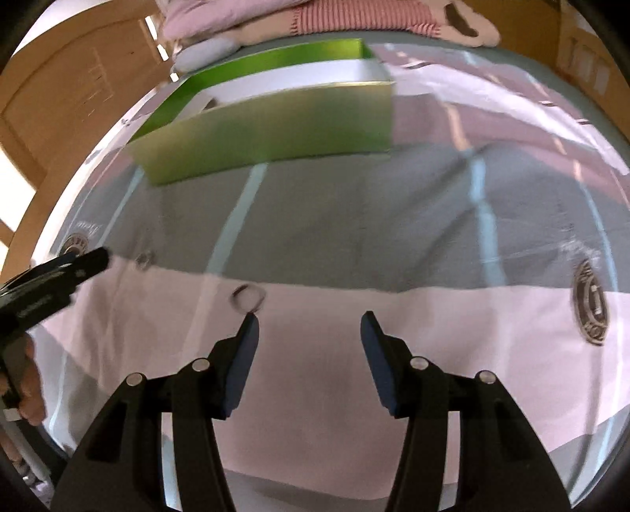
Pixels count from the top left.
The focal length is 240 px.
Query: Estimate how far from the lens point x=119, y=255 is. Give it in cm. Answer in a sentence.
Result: Measured from the camera, point x=119, y=255 is 20.4cm away.
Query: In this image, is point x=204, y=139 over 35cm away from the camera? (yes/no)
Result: no
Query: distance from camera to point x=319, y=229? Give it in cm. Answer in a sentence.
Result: The image puts point x=319, y=229 at a depth of 17.5cm.
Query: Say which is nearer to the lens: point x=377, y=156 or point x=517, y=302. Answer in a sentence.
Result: Of point x=377, y=156 and point x=517, y=302, nearest the camera position is point x=517, y=302.
